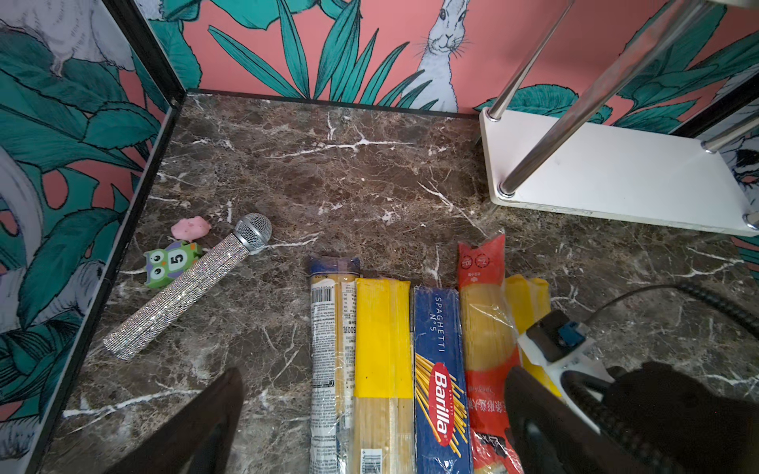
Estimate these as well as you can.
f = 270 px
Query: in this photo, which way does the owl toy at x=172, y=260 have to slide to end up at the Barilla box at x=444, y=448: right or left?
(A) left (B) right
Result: (B) right
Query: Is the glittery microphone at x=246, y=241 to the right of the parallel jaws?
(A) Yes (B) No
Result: (B) No
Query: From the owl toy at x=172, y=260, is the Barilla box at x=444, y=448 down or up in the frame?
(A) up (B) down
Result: (B) down
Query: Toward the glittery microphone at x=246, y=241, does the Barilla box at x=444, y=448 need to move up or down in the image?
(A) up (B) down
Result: (A) up
